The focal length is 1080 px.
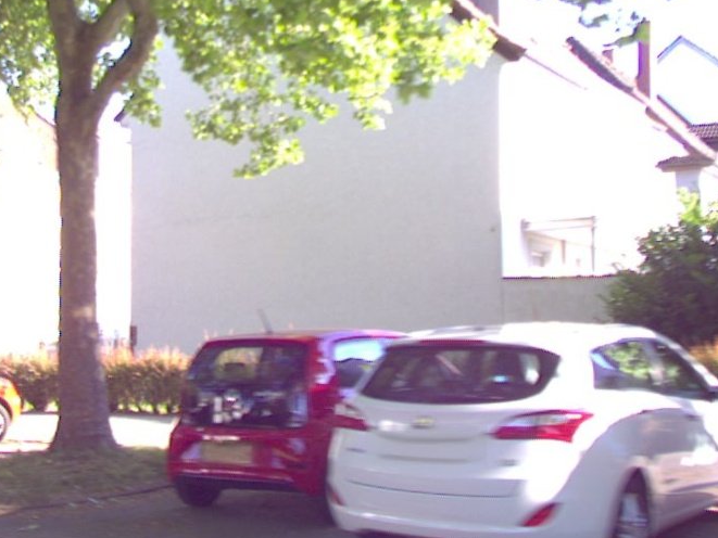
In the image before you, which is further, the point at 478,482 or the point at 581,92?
the point at 581,92

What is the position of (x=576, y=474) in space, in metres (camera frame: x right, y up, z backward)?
(1.13, -1.07, -5.90)

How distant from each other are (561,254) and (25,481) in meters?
17.8

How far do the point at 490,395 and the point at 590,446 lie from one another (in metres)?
0.92

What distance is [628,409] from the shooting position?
644 centimetres

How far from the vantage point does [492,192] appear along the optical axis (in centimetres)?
2255

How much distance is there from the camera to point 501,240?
2246cm

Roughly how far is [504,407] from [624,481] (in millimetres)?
803

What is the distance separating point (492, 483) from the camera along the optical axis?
19.4 ft

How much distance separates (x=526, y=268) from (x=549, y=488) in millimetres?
17882

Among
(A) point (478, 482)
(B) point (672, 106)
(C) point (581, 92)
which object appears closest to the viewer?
(A) point (478, 482)

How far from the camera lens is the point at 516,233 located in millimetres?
23103

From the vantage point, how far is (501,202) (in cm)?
2249

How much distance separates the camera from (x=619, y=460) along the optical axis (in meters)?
6.21

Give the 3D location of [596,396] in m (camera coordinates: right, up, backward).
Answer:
(1.32, -0.71, -6.30)

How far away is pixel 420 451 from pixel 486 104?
56.4ft

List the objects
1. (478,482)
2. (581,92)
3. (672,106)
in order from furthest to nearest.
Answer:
1. (672,106)
2. (581,92)
3. (478,482)

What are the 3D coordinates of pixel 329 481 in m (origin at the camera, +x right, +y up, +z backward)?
(-0.19, -1.28, -6.65)

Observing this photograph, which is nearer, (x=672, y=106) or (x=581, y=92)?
(x=581, y=92)

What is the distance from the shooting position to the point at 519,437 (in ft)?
19.7

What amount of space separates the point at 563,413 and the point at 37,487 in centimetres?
497

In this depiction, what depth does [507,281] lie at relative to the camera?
2232 cm
